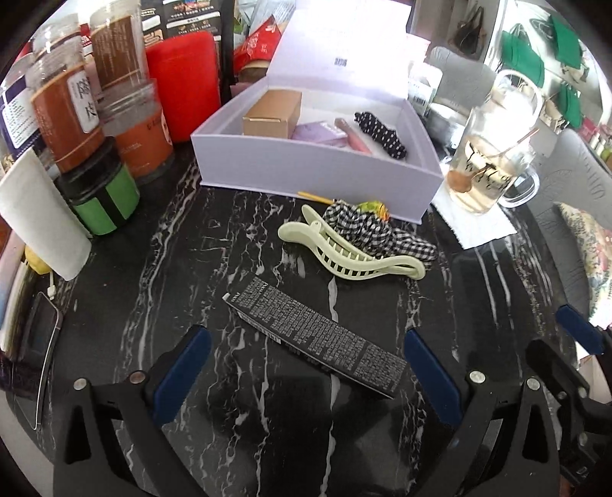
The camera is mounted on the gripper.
(1) Calculate the distance from the lilac box at column 314, row 168 to the purple packet at column 319, row 133.
Solution: They're about 0.096 m apart.
(2) Next: the black marble table at column 172, row 267 or the long black printed carton at column 317, row 337, which is closer to the camera?
Solution: Should be the long black printed carton.
(3) Distance of the tan carton at column 274, row 114 from the lens?
Solution: The depth is 0.192 m.
(4) Can you see whether the lilac box at column 314, row 168 or the pink tube at column 353, row 136 is farther from the camera?
Solution: The pink tube is the more distant one.
(5) Which is at less depth: the purple packet at column 319, row 133 or the checked scrunchie at column 375, row 229?
Solution: The checked scrunchie is nearer.
